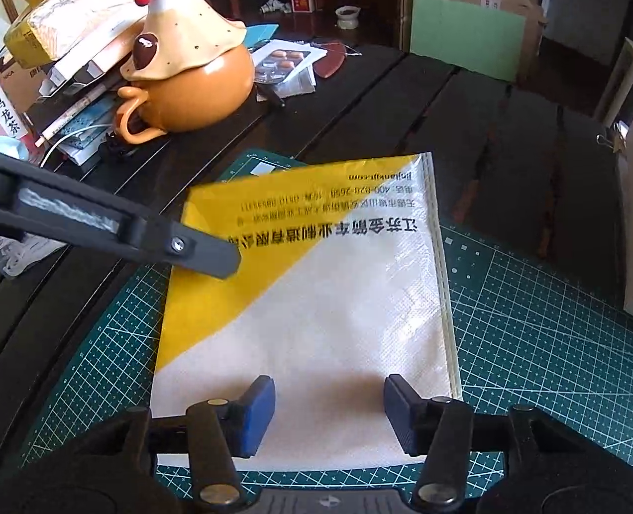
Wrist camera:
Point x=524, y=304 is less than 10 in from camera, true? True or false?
true
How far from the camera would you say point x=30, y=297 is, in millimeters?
approx. 204 mm
